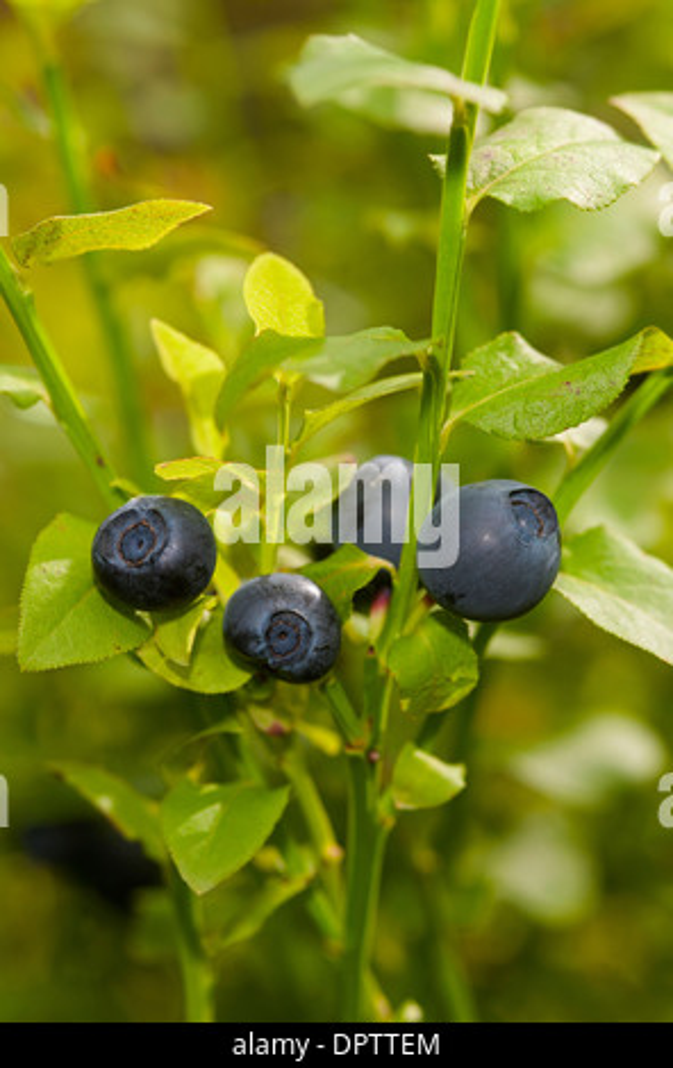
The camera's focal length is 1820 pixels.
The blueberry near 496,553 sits 103 mm from the camera.
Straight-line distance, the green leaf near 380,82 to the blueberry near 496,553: 27 mm.
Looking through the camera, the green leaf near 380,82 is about 92 mm away.
